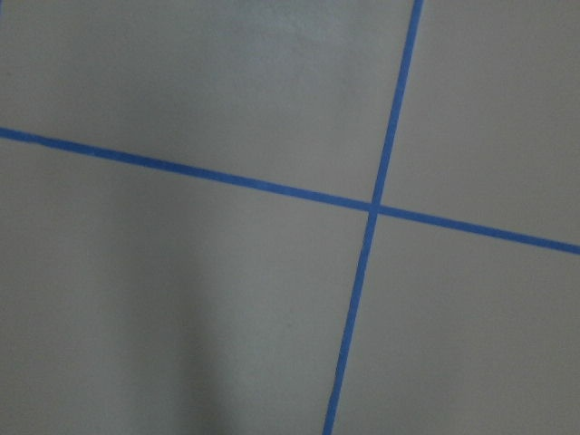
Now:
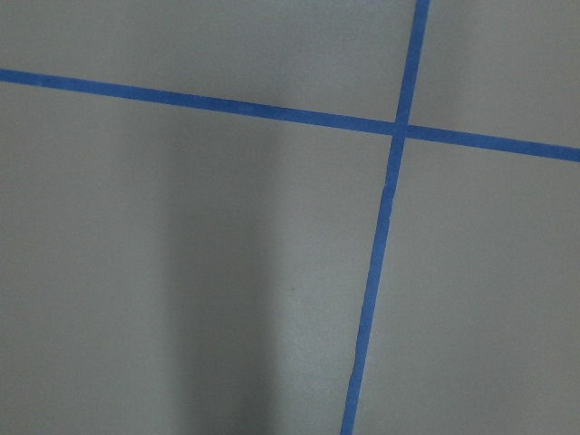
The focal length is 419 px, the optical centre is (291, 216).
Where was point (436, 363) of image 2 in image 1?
[396, 350]
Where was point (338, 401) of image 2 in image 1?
[318, 383]
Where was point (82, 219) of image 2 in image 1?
[104, 230]
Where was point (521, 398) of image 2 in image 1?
[461, 376]
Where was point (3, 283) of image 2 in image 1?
[25, 286]
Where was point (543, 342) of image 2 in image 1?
[476, 330]
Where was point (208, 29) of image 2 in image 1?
[221, 77]
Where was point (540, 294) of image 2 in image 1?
[474, 293]
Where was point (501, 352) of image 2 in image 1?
[446, 340]
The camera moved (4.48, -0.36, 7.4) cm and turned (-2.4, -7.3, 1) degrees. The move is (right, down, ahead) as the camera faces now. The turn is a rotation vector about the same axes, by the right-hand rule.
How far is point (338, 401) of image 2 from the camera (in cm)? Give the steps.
In image 1: (318, 383)
Lens distortion: small
Without the rotation = (318, 383) rotated by (2.4, 7.3, -1) degrees = (374, 365)
Parallax in x = 374 - 338 = 36 px
Pixels from centre = 374 - 291 = 83 px
Depth = (focal length * move right - pixels from centre * move ahead) / parallax = (419 * 4.48 - 83 * 7.4) / 36 = (1877.12 - 614.2) / 36 = 1262.92 / 36 = 35.1 cm
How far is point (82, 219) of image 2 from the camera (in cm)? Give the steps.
In image 1: (104, 230)
Lens distortion: small
Without the rotation = (104, 230) rotated by (2.4, 7.3, -1) degrees = (165, 215)
Parallax in x = 165 - 82 = 83 px
Pixels from centre = 165 - 291 = -126 px
Depth = (focal length * move right - pixels from centre * move ahead) / parallax = (419 * 4.48 - (-126) * 7.4) / 83 = (1877.12 - (-932.4)) / 83 = 2809.52 / 83 = 33.8 cm
